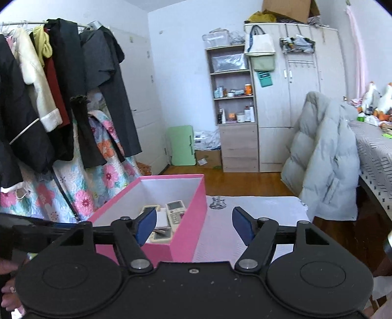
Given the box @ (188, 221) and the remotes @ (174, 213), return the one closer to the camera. The box.
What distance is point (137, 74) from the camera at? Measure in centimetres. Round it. Around 200 centimetres.
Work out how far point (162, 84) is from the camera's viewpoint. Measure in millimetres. Around 2387 millimetres.
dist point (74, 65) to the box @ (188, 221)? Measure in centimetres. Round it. Around 106 centimetres.
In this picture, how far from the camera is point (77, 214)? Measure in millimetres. Around 882 millimetres.
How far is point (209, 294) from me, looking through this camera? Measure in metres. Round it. Around 0.04 metres.
